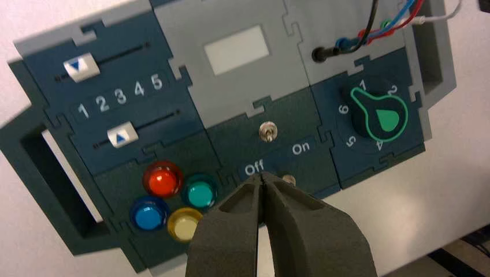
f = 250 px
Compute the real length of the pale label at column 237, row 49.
approximately 0.049 m
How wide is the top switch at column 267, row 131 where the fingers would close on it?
approximately 0.017 m
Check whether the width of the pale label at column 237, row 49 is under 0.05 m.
yes
